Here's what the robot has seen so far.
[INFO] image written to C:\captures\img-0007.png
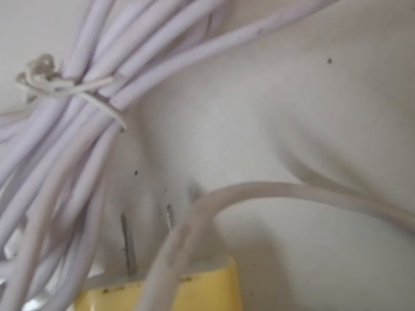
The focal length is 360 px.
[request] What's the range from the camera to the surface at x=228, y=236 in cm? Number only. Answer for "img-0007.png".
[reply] 10.8
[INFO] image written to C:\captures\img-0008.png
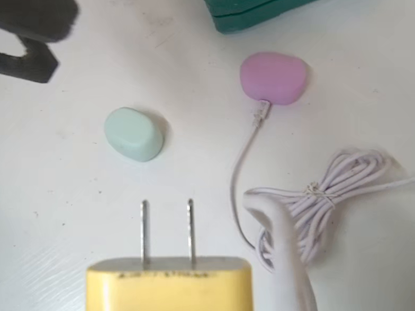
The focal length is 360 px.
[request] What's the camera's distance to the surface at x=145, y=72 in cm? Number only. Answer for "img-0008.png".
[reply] 38.7
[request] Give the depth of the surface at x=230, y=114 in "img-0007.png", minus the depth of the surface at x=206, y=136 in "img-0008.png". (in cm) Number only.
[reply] -22.7
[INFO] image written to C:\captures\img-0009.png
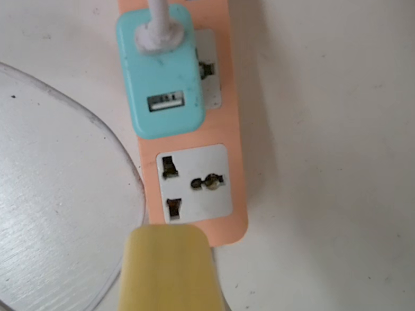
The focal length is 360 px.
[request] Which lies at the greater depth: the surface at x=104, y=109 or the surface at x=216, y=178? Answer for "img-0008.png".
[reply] surface at x=104, y=109
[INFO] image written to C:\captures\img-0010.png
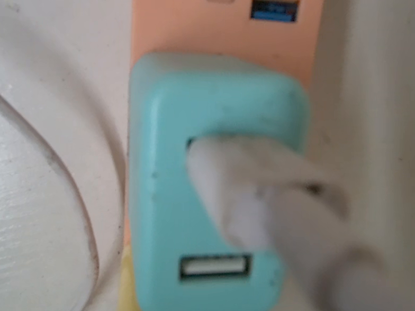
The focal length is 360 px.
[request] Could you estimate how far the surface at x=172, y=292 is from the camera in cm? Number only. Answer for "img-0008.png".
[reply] 8.6
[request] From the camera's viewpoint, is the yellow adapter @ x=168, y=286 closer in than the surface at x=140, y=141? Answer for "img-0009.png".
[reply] Yep
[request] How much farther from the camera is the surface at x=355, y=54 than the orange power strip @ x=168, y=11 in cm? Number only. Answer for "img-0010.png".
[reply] 4.3
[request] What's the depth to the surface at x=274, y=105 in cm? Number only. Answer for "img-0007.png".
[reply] 11.4
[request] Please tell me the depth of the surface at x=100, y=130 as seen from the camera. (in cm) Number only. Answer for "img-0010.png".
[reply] 12.2
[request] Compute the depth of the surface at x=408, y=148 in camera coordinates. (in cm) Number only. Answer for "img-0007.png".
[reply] 11.4
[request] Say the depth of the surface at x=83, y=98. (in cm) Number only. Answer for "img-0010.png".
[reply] 11.8
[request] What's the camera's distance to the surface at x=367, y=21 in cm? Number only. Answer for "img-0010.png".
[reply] 13.1
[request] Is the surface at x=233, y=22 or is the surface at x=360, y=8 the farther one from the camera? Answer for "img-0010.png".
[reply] surface at x=360, y=8
